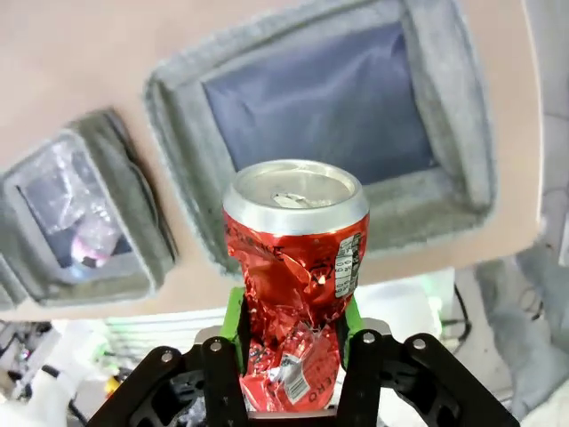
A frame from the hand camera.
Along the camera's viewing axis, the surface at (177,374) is 9.8 centimeters out.
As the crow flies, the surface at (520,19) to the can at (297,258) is 36.9 centimeters.
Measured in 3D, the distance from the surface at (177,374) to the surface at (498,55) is 38.3 centimeters.
